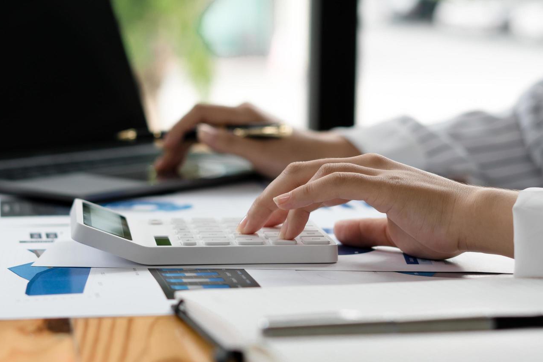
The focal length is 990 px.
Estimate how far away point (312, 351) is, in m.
0.453
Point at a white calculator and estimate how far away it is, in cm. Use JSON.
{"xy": [193, 240], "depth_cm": 60.7}
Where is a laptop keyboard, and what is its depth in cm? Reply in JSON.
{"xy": [75, 167], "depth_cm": 88.2}
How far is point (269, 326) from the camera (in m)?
0.462
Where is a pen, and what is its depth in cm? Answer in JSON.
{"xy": [235, 129], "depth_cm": 87.0}
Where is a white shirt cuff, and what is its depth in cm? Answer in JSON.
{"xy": [388, 142], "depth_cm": 84.1}
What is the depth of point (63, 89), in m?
0.926
